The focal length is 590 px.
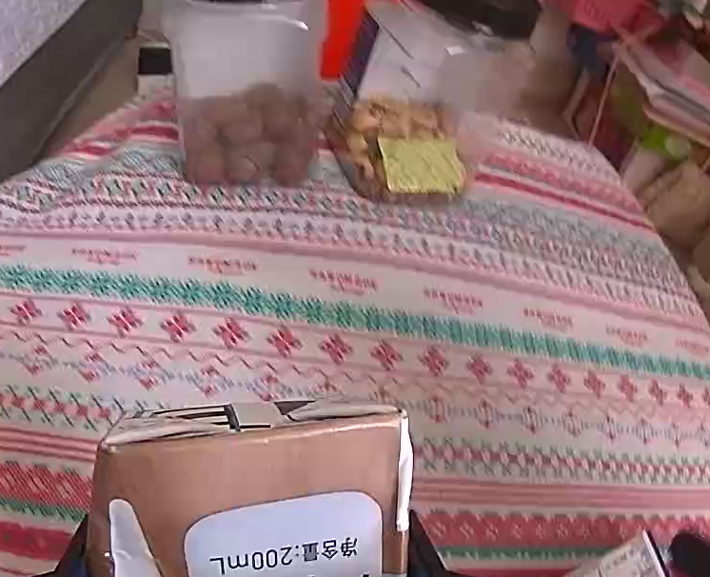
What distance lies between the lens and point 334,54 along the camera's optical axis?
0.816 m

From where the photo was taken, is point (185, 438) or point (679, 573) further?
point (679, 573)

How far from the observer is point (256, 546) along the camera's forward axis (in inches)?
3.46

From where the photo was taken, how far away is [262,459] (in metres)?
0.091

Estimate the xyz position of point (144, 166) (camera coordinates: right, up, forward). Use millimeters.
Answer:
(-145, 90, 390)

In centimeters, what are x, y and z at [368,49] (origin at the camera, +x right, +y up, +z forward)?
(1.4, 15.6, 36.3)

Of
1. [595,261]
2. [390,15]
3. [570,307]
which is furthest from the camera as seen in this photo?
[595,261]

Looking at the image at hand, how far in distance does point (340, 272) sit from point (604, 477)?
0.200 m

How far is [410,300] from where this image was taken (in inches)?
14.08

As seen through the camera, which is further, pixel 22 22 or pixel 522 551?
pixel 22 22

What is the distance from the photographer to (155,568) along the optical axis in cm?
8.4

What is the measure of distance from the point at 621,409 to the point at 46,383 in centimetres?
34.1

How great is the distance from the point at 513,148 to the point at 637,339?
204 mm

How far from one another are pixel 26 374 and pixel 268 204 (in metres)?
0.191

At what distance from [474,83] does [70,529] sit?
13.01 inches

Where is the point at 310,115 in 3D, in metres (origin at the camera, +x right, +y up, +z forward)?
(-0.025, 0.111, 0.365)

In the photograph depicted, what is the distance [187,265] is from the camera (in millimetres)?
332

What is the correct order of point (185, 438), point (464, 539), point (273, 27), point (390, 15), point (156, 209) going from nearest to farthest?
point (185, 438) → point (464, 539) → point (273, 27) → point (390, 15) → point (156, 209)

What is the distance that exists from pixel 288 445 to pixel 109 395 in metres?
0.204

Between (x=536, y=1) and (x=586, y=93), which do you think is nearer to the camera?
(x=536, y=1)

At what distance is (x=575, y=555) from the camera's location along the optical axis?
27.3 centimetres

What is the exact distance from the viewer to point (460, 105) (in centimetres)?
36.0

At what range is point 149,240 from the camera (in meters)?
0.342
